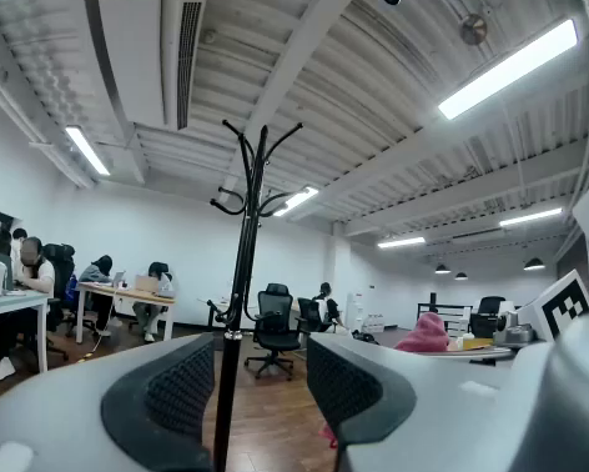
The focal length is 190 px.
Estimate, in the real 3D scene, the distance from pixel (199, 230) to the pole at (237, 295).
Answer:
3.29 m
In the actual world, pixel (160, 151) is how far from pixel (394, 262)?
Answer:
6.67 m
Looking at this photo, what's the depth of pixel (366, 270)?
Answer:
5.25 m
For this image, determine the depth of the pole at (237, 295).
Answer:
0.51 m
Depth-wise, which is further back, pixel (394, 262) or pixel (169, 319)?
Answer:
pixel (394, 262)
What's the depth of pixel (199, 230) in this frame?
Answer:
3.32 m
